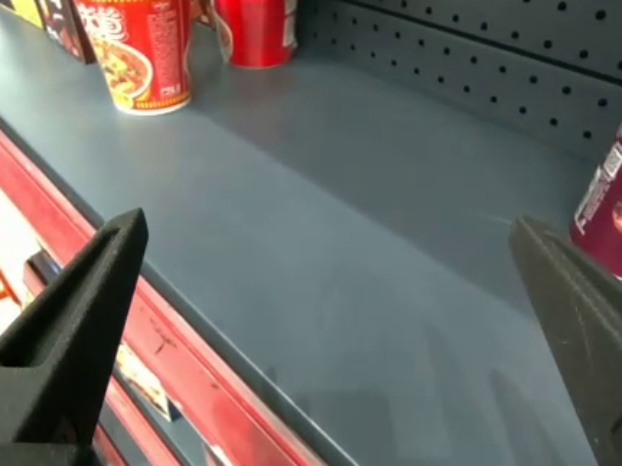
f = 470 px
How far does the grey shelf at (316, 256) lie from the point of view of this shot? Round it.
Close to 11 in.
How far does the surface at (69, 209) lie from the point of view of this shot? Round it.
Close to 12 in.
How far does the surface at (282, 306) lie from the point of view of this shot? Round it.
Close to 10 in.
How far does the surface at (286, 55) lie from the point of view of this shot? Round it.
Close to 19 in.
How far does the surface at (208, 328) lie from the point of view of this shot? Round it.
Close to 9 in.
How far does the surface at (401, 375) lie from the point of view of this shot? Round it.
Close to 9 in.
